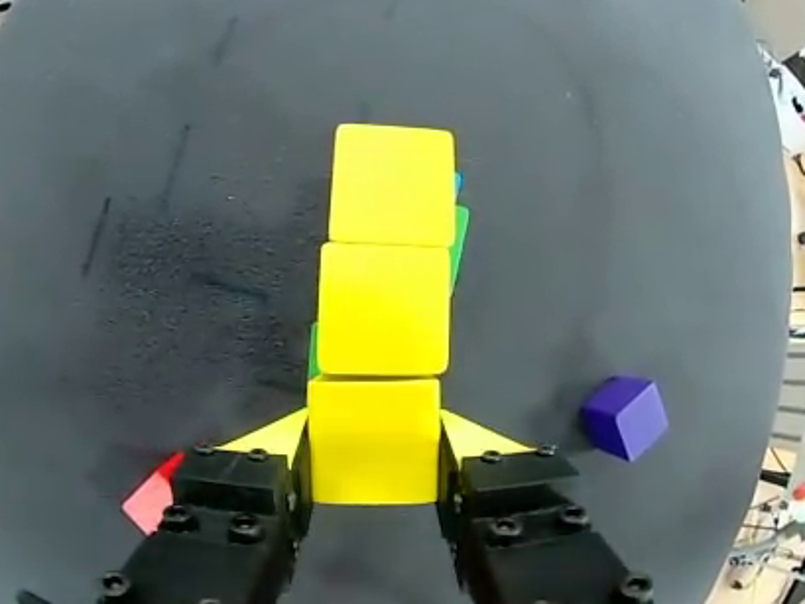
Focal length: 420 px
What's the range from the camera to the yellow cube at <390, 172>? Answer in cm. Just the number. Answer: 10.0
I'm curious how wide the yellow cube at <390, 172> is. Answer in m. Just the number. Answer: 0.030
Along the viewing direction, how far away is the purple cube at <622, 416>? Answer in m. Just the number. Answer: 0.159
